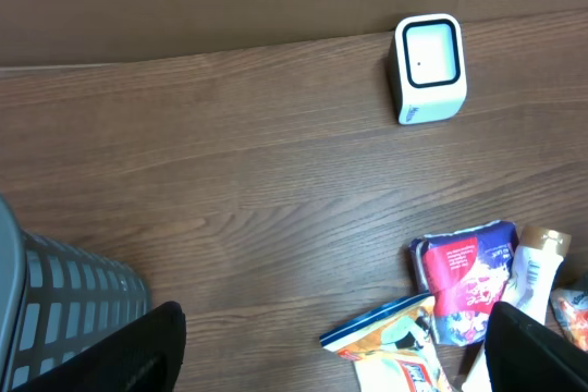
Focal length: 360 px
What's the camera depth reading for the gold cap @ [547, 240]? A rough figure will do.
About 386 millimeters
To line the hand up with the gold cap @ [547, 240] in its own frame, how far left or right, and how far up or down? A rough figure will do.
240 millimeters right, 140 millimeters down
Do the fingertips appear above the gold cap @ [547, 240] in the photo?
No
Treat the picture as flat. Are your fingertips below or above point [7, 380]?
Above
